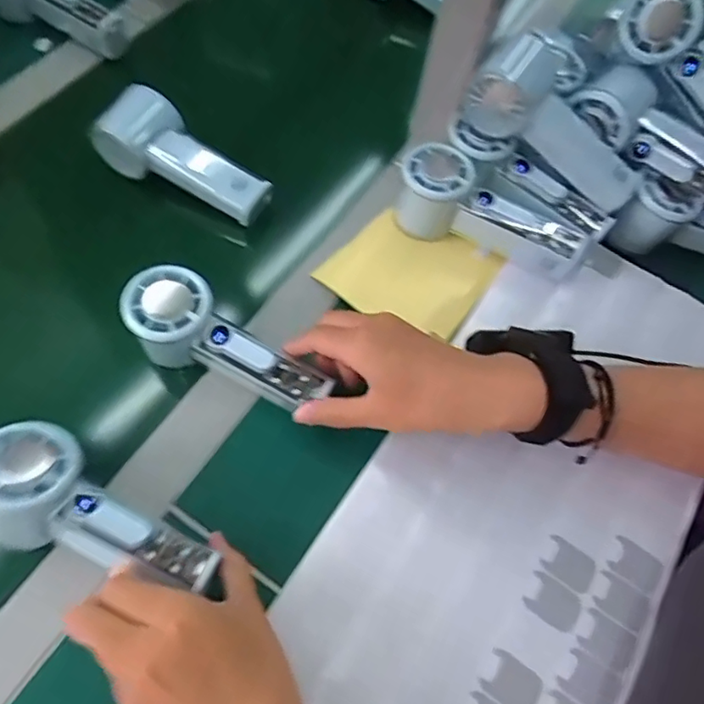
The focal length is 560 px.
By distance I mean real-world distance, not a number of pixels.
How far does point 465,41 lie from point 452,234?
148 millimetres

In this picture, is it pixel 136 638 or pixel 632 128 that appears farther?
pixel 632 128

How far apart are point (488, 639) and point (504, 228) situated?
0.952 ft

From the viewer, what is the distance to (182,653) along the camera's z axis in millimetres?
277

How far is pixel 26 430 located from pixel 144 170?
0.25 m

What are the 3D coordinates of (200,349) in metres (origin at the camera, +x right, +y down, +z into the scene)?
(-0.105, -0.002, 0.390)

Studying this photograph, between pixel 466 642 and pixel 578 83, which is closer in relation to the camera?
pixel 466 642

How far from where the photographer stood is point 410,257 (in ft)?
1.57

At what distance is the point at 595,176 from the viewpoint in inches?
17.68

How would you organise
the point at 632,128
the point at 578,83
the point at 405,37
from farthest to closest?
1. the point at 405,37
2. the point at 578,83
3. the point at 632,128

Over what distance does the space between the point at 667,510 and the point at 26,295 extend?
0.68 metres

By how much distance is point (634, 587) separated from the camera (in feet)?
1.21

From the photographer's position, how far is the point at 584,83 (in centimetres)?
52.2

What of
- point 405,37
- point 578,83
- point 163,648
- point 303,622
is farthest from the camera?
point 405,37

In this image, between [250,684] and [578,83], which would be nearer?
[250,684]

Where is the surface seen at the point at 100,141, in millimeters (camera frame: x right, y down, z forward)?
(-210, -176, 461)

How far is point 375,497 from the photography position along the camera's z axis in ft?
1.21

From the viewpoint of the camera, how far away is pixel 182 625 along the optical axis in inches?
11.20

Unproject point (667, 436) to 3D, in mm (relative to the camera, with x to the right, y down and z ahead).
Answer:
(192, 51, 350)

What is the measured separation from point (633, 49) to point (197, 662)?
51.8 cm

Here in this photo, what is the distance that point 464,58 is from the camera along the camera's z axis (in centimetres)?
45.4

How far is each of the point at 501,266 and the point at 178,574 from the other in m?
0.33

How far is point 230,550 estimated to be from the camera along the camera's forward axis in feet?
1.14
